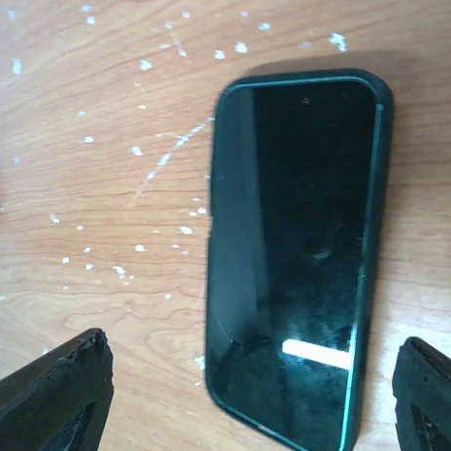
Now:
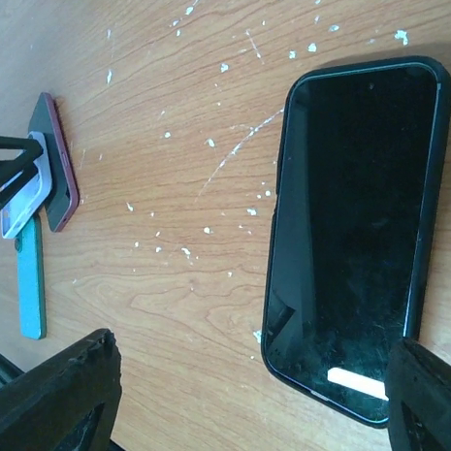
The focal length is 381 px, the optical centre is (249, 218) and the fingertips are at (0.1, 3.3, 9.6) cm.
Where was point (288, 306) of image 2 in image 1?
[231, 338]
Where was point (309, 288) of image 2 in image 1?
[251, 320]
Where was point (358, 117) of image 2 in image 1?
[294, 136]
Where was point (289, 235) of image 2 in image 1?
[226, 262]
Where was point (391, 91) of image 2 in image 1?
[328, 108]
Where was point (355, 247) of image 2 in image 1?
[296, 280]
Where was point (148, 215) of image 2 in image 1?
[75, 229]
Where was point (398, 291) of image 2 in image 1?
[342, 328]
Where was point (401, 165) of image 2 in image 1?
[341, 193]
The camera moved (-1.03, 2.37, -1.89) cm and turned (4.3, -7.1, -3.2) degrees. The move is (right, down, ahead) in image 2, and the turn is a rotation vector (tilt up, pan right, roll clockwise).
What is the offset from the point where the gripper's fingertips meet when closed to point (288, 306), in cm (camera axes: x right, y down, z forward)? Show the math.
Same point in image 1: (231, 338)
Lens distortion: small
Corrected for the turn = (231, 338) rotated by (-4.3, 7.1, 3.2) degrees = (271, 370)
Shift in y = 370 − 306 = 64 px
Pixels from centre = 370 − 218 = 152 px
Depth = (focal length × move down − pixels from centre × move ahead) / shift = (381 × 2.37 − 152 × (-1.89)) / 64 = (902.97 − (-287.28)) / 64 = 1190.25 / 64 = 18.6 cm
Right of the camera = (x − centre x) × depth / focal length = (288 − 249) × 18.6 / 381 = 1.9 cm
Down from the camera = (y − centre y) × depth / focal length = (306 − 218) × 18.6 / 381 = 4.3 cm
From the fingertips = (right, down, depth) − fingertips = (1.9, 4.3, 18.6) − (0.1, 3.3, 9.6) = (1.8, 1.0, 9.0) cm
If I closed now, would that point be between the fingertips? no
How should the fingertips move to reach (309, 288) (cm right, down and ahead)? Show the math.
Same point in image 1: (251, 320)
Lens distortion: small
Corrected for the turn = (251, 320) rotated by (-4.3, 7.1, 3.2) degrees = (292, 354)
Shift in y = 354 − 288 = 66 px
Pixels from centre = 354 − 218 = 136 px
Depth = (focal length × move down − pixels from centre × move ahead) / shift = (381 × 2.37 − 136 × (-1.89)) / 66 = (902.97 − (-257.04)) / 66 = 1160.01 / 66 = 17.6 cm
Right of the camera = (x − centre x) × depth / focal length = (309 − 249) × 17.6 / 381 = 2.8 cm
Down from the camera = (y − centre y) × depth / focal length = (288 − 218) × 17.6 / 381 = 3.2 cm
From the fingertips = (right, down, depth) − fingertips = (2.8, 3.2, 17.6) − (0.1, 3.3, 9.6) = (2.7, -0.1, 8.0) cm
If I closed now, would that point be between the fingertips? no
